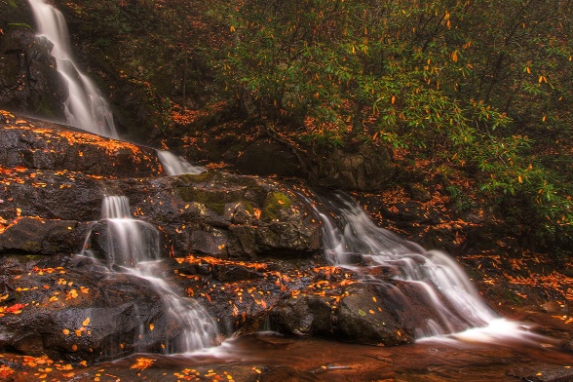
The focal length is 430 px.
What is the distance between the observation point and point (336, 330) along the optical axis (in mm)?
6393

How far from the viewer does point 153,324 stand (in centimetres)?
551

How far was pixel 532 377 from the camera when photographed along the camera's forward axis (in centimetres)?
535

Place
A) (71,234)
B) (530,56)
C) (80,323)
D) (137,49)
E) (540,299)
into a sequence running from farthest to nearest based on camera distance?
(137,49) > (530,56) > (540,299) > (71,234) > (80,323)

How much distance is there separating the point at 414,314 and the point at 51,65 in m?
9.94

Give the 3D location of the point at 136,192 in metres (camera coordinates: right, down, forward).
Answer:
(-2.70, 0.03, 7.62)

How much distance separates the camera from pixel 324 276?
7.56 metres

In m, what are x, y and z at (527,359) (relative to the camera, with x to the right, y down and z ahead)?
(3.20, 2.23, 6.23)

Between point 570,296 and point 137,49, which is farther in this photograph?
point 137,49

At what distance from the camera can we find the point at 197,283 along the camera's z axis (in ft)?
21.7

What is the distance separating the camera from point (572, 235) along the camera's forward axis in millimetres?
9951

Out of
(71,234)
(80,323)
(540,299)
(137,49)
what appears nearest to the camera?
(80,323)

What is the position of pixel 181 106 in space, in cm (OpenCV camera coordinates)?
(-332, -266, 1334)

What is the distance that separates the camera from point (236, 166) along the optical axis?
37.4 ft

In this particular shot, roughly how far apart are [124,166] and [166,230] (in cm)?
229

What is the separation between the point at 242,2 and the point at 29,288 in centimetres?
1034

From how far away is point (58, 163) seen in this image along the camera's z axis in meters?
7.72

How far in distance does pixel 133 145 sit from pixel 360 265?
5.44 metres

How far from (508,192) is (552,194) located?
1550 mm

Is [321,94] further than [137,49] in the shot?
No

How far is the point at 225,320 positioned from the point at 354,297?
1936mm

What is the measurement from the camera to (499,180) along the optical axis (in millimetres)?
9116

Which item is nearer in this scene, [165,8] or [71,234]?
[71,234]
